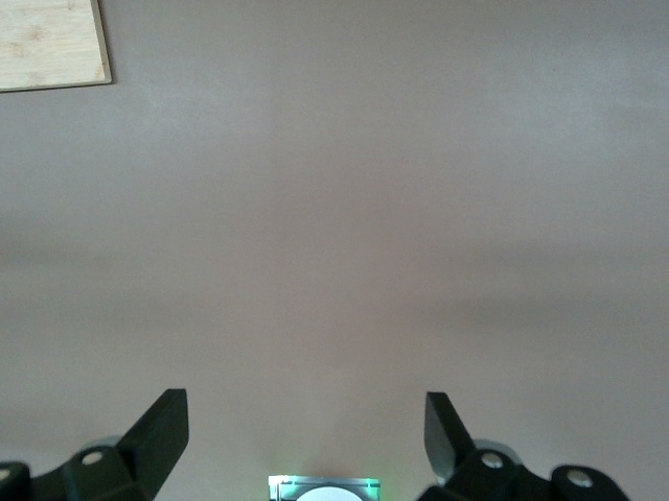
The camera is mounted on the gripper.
Prompt: Can you tell how far the point at (616, 303) is from the camera? Roughly is fine.
Response: 620 mm

Prompt: Depth to the point at (564, 409), please. Roughly is fine.
Response: 666 mm

Prompt: What is the depth value of the point at (251, 223)? Roughly is fine.
Response: 602 mm

Prompt: Estimate depth: the point at (320, 118). Roughly is fine.
Response: 564 mm

Prompt: Report the depth value at the point at (71, 33). Roughly is fine.
Response: 540 mm

Prompt: What's the z-distance of the point at (627, 129) from the camera? Roughly is fine.
Response: 559 mm

Prompt: What's the z-distance of the point at (430, 300) from the camera? Roughly is fine.
Response: 625 mm

Prompt: Please estimate how far the point at (320, 118) lies from the point at (564, 409). Roughly is fine.
Response: 611 mm

